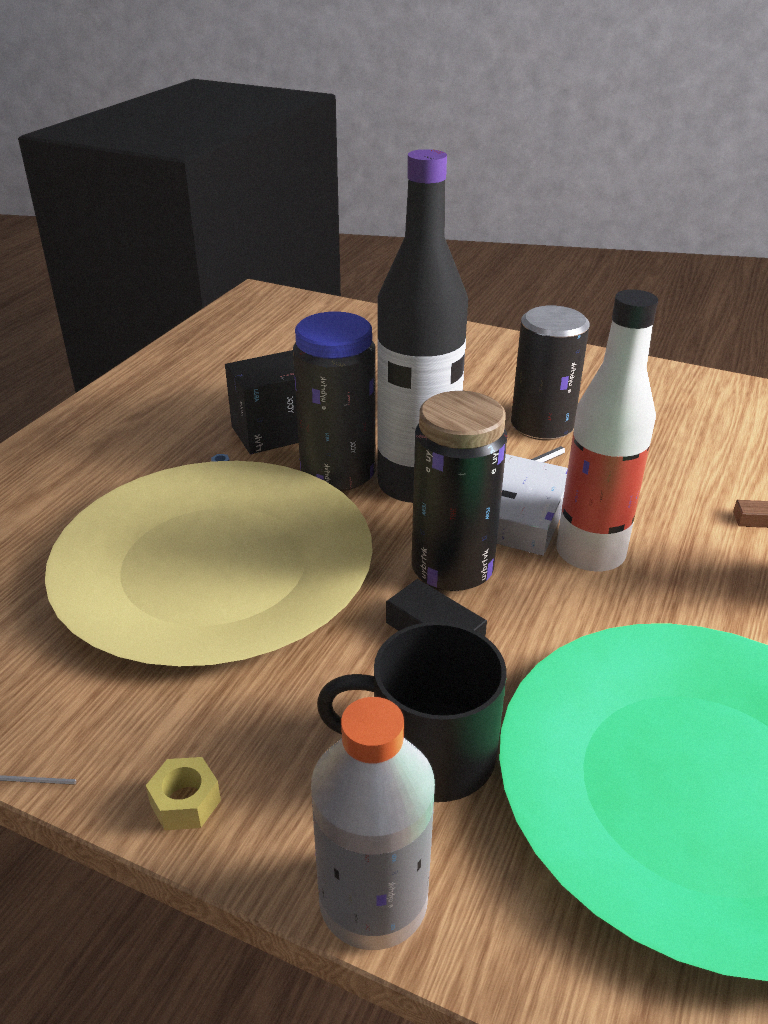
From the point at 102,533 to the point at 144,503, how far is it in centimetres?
5.2

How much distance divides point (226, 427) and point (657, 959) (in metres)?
0.64

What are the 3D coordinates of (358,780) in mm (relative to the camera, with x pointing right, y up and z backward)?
(-12, -129, -433)

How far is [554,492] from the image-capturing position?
80.0 cm

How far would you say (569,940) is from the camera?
0.50 m

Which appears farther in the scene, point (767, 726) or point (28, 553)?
point (28, 553)

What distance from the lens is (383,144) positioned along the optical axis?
3542 millimetres

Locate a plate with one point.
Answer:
(208,563)

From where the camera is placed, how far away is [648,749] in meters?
0.60

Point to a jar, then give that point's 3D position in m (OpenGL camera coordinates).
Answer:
[336, 398], at (-0.041, 0.099, -0.785)

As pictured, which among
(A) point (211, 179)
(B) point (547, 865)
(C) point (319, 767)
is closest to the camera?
(C) point (319, 767)

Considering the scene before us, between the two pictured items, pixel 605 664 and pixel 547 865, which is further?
pixel 605 664

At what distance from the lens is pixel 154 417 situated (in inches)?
37.75

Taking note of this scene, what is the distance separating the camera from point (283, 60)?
3415 mm

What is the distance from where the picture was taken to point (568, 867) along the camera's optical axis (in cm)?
51.9

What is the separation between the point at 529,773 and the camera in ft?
1.88

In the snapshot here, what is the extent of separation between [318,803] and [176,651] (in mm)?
249

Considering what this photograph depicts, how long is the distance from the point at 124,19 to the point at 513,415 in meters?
3.24

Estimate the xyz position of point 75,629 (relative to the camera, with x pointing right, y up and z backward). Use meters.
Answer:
(-0.231, -0.088, -0.674)
